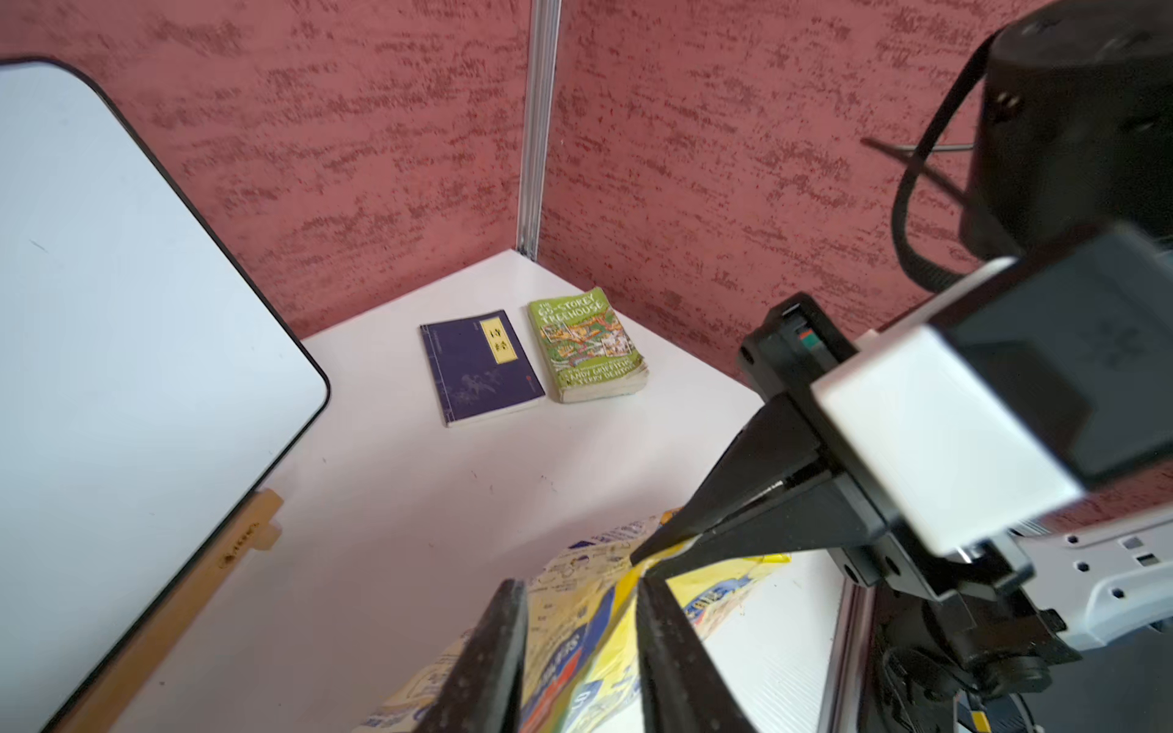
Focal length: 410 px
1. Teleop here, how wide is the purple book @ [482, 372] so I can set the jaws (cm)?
12.8cm
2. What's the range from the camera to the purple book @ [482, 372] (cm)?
56.7cm
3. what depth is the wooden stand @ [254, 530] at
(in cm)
33.9cm
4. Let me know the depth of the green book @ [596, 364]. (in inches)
23.1in
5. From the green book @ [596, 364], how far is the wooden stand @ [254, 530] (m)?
0.403m
